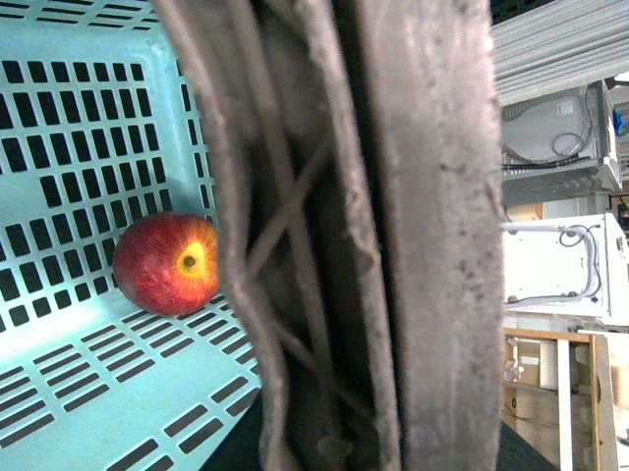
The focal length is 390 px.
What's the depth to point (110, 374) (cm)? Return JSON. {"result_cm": 23.8}
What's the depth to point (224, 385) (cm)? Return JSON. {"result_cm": 22.9}
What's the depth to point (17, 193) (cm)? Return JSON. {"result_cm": 24.5}
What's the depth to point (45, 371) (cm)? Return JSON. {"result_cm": 24.4}
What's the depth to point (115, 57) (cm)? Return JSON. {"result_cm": 27.1}
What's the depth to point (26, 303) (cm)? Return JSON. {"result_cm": 25.7}
